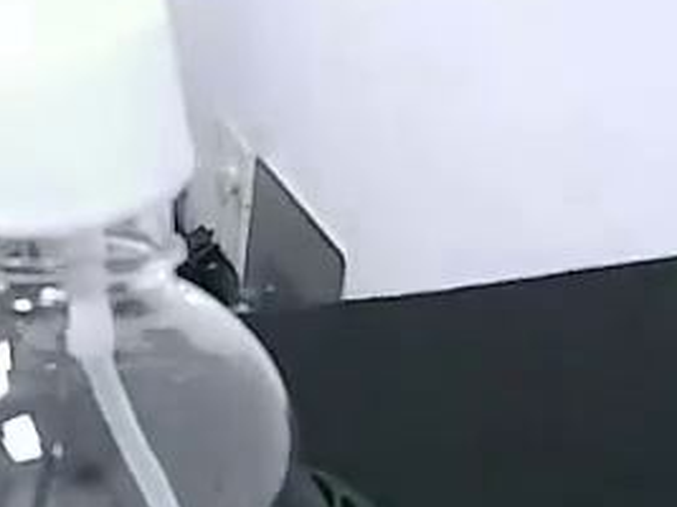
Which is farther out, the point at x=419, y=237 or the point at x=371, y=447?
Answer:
point at x=419, y=237
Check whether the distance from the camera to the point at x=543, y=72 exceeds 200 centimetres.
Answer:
Nope
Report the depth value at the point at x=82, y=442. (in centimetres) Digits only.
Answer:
10.2
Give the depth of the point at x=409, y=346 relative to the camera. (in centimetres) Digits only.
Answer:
40.6
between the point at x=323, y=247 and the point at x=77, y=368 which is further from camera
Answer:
point at x=323, y=247
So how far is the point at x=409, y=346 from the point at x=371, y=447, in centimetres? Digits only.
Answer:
5.4
